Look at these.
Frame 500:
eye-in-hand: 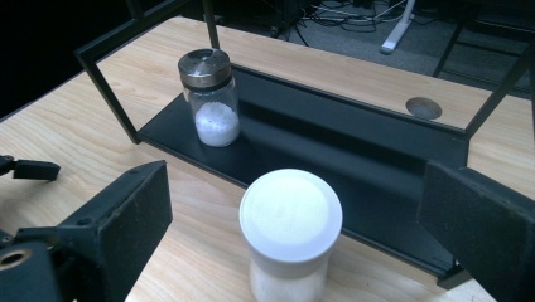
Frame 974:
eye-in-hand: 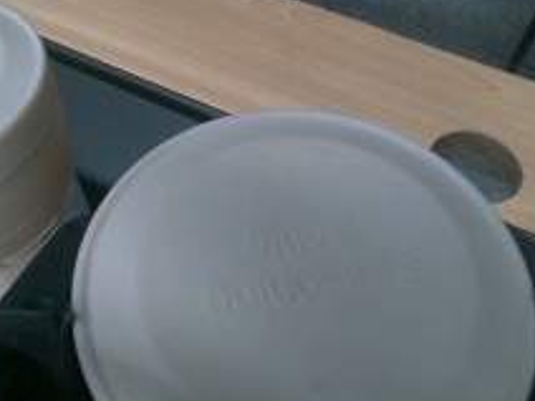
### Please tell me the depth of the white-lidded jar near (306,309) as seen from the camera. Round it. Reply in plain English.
Depth: 0.07 m.

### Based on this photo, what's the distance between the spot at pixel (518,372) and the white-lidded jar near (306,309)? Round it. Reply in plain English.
I'd say 0.03 m.

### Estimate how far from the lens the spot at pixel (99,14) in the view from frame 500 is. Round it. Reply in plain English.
Looks like 0.98 m.

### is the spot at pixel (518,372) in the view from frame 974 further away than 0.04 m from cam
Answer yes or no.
Yes.

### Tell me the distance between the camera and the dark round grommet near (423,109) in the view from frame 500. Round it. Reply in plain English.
Maybe 0.40 m.

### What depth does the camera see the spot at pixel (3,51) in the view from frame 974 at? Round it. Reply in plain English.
Roughly 0.11 m.

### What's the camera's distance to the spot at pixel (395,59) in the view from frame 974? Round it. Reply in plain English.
The depth is 0.36 m.

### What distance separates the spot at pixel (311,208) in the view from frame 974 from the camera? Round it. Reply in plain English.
The spot at pixel (311,208) in the view from frame 974 sits about 0.08 m away.

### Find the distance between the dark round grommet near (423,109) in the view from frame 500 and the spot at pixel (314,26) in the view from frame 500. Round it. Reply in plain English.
Just about 1.78 m.

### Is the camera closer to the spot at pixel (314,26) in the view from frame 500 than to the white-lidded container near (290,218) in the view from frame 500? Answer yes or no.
No.

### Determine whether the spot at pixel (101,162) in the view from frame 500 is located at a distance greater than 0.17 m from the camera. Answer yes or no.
Yes.

